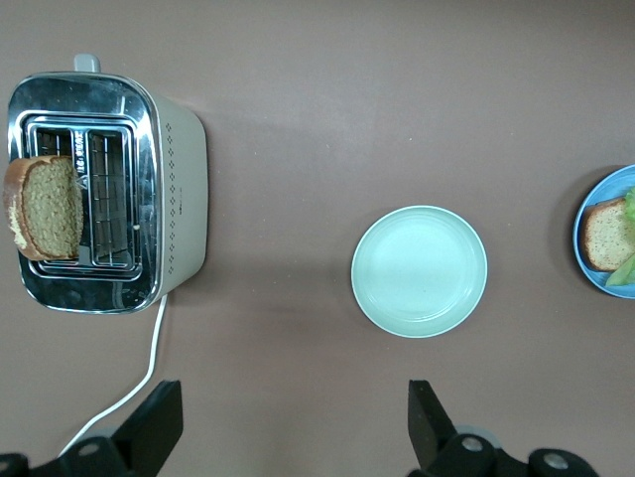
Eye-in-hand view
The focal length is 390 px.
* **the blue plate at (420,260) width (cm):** 19.9
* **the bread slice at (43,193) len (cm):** 9.9
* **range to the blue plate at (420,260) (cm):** 57.6
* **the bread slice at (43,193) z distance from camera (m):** 0.369
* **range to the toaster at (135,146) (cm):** 38.3
